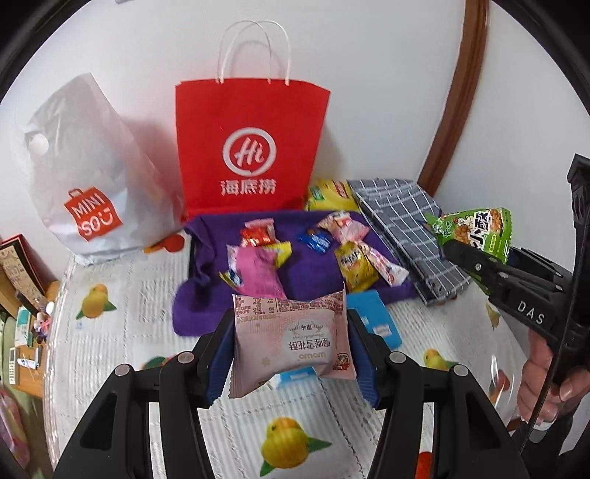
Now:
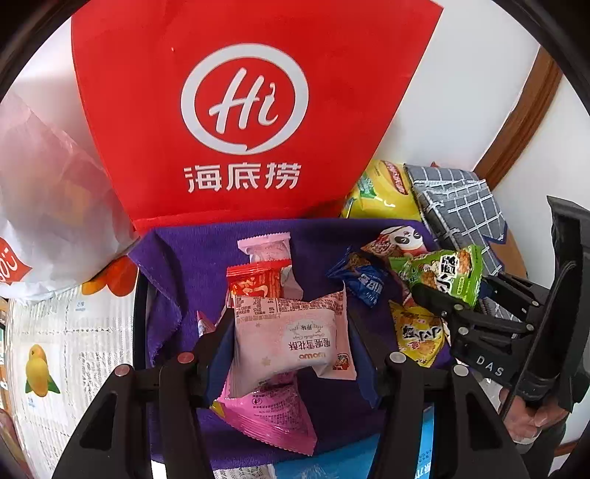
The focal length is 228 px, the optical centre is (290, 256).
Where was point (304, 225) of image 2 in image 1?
[281, 214]
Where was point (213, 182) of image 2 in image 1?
[234, 190]
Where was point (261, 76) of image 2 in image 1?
[255, 141]
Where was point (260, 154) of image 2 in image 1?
[256, 176]
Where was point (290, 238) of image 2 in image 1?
[273, 221]
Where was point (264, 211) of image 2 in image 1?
[259, 206]
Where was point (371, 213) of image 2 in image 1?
[321, 208]
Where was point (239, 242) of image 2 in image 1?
[245, 223]
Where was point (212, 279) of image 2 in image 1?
[231, 242]
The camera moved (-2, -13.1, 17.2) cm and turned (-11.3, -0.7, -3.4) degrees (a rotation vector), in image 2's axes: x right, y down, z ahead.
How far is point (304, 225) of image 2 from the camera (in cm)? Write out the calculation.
Match in image 1: (281, 214)
Lens distortion: small
Without the rotation = (281, 214) rotated by (11.3, 0.7, 3.4) degrees = (287, 165)
Disparity in y = 165 − 225 = -60 px
Pixels from centre = 165 − 256 = -91 px
Depth = (focal length × move down − pixels from centre × move ahead) ÷ disparity = (228 × (-13.1) − (-91) × 17.2) ÷ (-60) = (-2986.8 − (-1565.2)) ÷ (-60) = -1421.6 ÷ (-60) = 23.7 cm
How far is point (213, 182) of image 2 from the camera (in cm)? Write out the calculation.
Match in image 1: (234, 190)
Lens distortion: too large to triangulate
Depth by eye ≈ 17.2 cm
